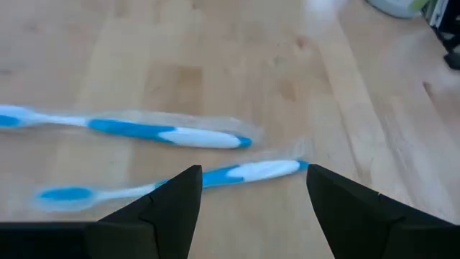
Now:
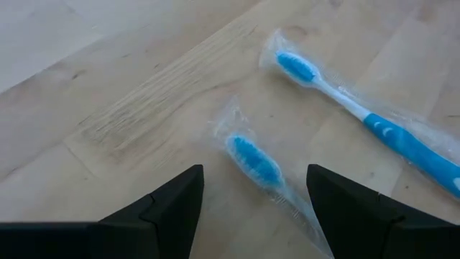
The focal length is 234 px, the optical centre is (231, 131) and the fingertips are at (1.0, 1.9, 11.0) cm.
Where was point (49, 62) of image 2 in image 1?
out of view
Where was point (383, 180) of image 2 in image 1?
[122, 162]
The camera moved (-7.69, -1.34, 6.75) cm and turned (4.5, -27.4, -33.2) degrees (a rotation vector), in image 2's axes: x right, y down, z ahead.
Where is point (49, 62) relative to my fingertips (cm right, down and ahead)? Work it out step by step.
Same point in image 1: out of view, so can't triangulate
Depth ≈ 13.2 cm
Right of the camera = (x - centre x) × depth / focal length = (49 - 231) × 13.2 / 234 = -10.3 cm
Down from the camera = (y - centre y) × depth / focal length = (62 - 131) × 13.2 / 234 = -3.9 cm
Offset = (right, down, depth) - fingertips = (-10.3, -3.9, 13.2) - (1.0, 1.9, 11.0) = (-11.3, -5.8, 2.2) cm
Between the fingers? no
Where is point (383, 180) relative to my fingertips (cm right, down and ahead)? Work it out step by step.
Same point in image 1: (122, 162)
Lens distortion: small
Without the rotation = (122, 162) rotated by (-4.5, 27.4, 33.2) degrees = (231, 147)
Disparity in x = 231 - 383 = -152 px
Pixels from centre = 231 - 231 = 0 px
Depth = (focal length × move right - pixels from centre × move ahead) / disparity = (234 × (-7.69) - 0 × 6.75) / (-152) = (-1799.46 - 0) / (-152) = -1799.46 / (-152) = 11.8 cm
Right of the camera = (x - centre x) × depth / focal length = (383 - 231) × 11.8 / 234 = 7.7 cm
Down from the camera = (y - centre y) × depth / focal length = (180 - 131) × 11.8 / 234 = 2.5 cm
Offset = (right, down, depth) - fingertips = (7.7, 2.5, 11.8) - (1.0, 1.9, 11.0) = (6.7, 0.6, 0.8) cm
Between the fingers? no
